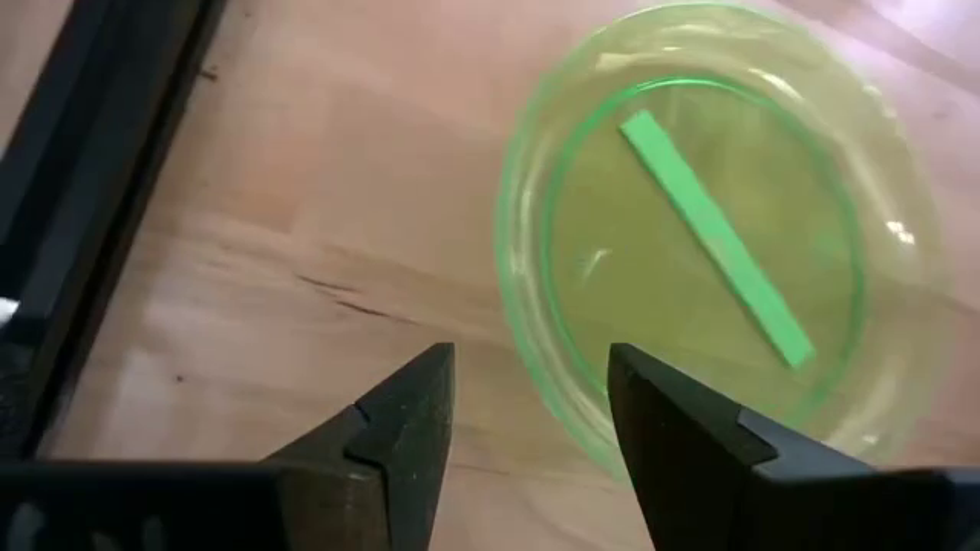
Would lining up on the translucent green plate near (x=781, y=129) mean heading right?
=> yep
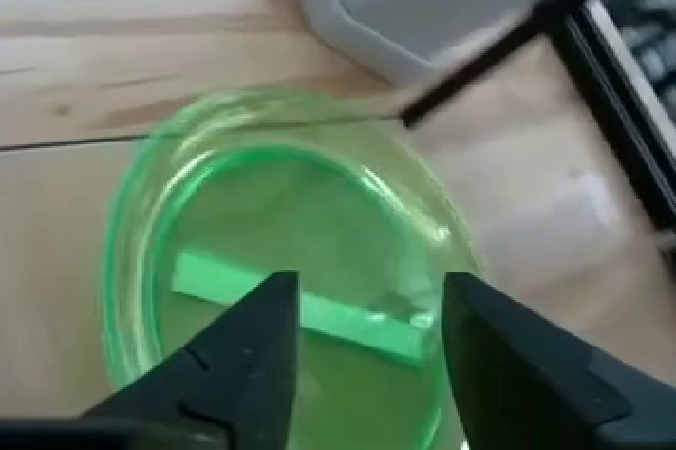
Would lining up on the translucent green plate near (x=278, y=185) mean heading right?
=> nope
